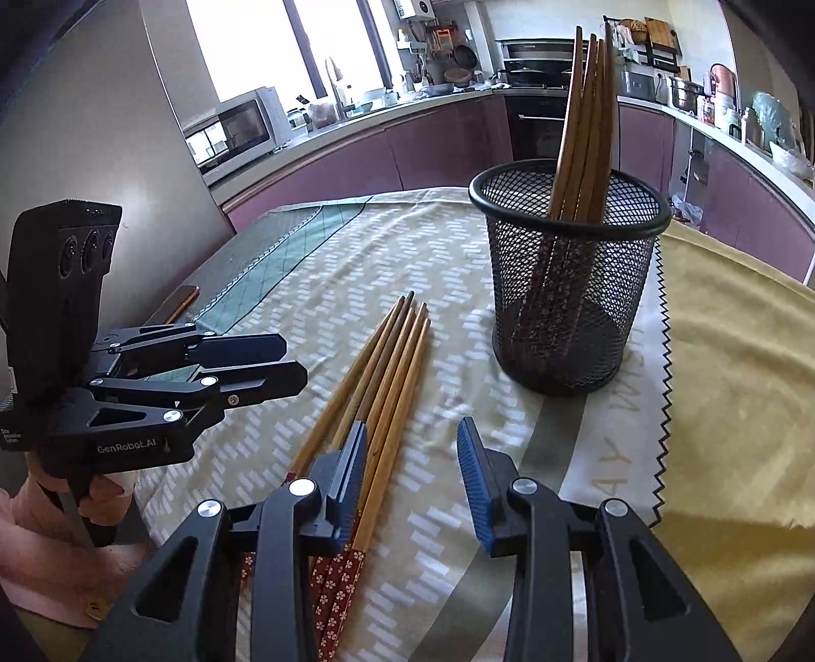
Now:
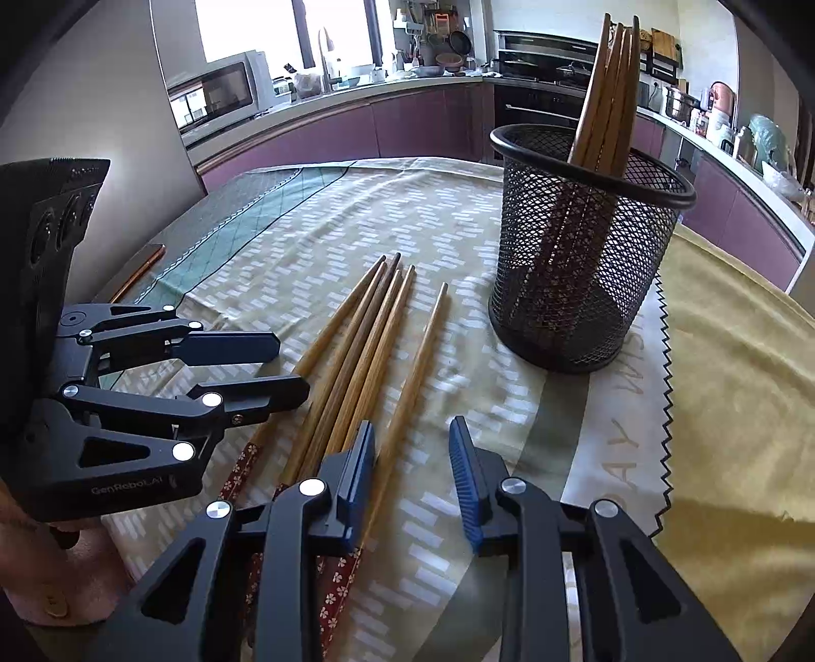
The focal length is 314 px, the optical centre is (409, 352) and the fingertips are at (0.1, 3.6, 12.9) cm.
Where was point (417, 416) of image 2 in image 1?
[425, 442]
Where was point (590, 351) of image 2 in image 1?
[584, 374]
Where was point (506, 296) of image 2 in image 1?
[503, 329]
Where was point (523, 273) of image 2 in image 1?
[517, 307]
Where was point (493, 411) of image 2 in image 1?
[492, 435]
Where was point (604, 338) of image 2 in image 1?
[598, 361]
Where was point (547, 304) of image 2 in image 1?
[539, 335]
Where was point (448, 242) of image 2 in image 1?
[457, 276]
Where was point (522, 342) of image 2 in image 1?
[521, 371]
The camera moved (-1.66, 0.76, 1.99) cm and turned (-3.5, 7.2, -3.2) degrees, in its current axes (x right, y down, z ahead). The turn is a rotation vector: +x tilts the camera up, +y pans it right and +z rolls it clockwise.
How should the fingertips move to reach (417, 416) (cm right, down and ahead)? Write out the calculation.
In image 1: (425, 442)
Lens distortion: small
Corrected for the turn = (425, 442) rotated by (3.5, -7.2, 3.2) degrees = (381, 421)
Parallax in x = 381 - 417 = -36 px
Pixels from centre = 381 - 409 = -28 px
Depth = (focal length * move right - pixels from centre * move ahead) / parallax = (314 * (-1.66) - (-28) * 1.99) / (-36) = (-521.24 - (-55.72)) / (-36) = -465.52 / (-36) = 12.9 cm
Right of the camera = (x - centre x) * depth / focal length = (417 - 409) * 12.9 / 314 = 0.3 cm
Down from the camera = (y - centre y) * depth / focal length = (416 - 352) * 12.9 / 314 = 2.6 cm
From the fingertips = (right, down, depth) - fingertips = (0.3, 2.6, 12.9) - (0.1, 3.6, 12.9) = (0.2, -1.0, 0.0) cm
Would the fingertips close on that exact spot? yes
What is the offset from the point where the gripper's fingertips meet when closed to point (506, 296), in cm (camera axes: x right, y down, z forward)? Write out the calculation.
In image 1: (503, 329)
Lens distortion: small
Corrected for the turn = (503, 329) rotated by (3.5, -7.2, 3.2) degrees = (463, 315)
Parallax in x = 463 - 506 = -43 px
Pixels from centre = 463 - 409 = 54 px
Depth = (focal length * move right - pixels from centre * move ahead) / parallax = (314 * (-1.66) - 54 * 1.99) / (-43) = (-521.24 - 107.46) / (-43) = -628.7 / (-43) = 14.6 cm
Right of the camera ≈ 4.7 cm
Down from the camera ≈ -2.7 cm
From the fingertips = (right, down, depth) - fingertips = (4.7, -2.7, 14.6) - (0.1, 3.6, 12.9) = (4.6, -6.3, 1.7) cm
Would the fingertips close on that exact spot? no
